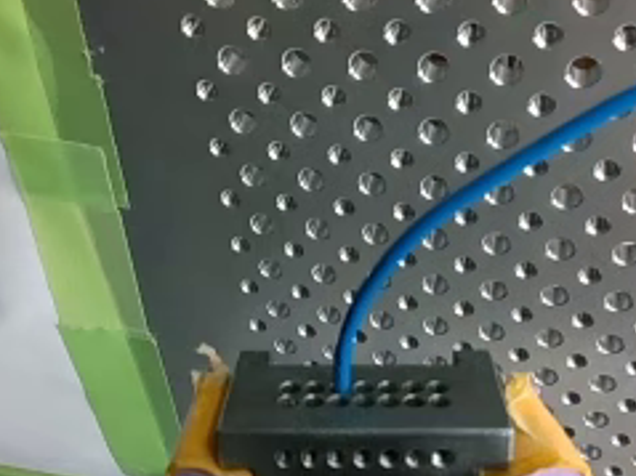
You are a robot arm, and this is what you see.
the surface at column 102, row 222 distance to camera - 30.1 cm
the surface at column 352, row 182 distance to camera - 25.9 cm
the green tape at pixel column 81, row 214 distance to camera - 30.1 cm
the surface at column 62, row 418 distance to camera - 39.6 cm
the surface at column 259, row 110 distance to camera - 25.2 cm
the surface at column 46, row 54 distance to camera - 26.0 cm
